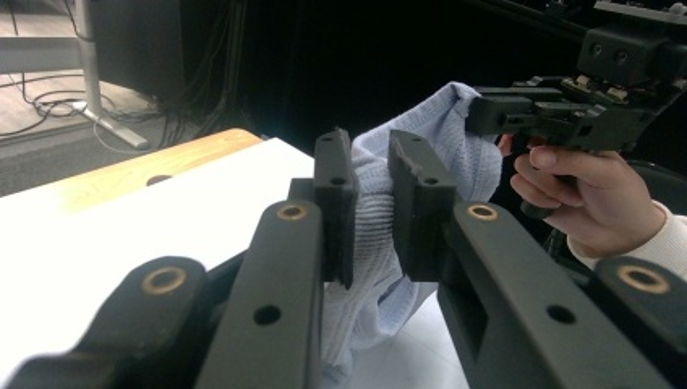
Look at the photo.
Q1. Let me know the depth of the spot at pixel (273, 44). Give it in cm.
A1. Around 150.7 cm.

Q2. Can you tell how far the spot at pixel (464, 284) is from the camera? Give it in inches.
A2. Roughly 3.1 in from the viewpoint.

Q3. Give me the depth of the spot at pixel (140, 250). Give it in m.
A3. About 0.406 m from the camera.

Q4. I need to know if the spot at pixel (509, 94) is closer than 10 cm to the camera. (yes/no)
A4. No

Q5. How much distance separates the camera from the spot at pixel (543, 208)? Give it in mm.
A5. That's 292 mm.

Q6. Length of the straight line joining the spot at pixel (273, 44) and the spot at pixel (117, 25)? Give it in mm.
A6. Roughly 748 mm in a straight line.

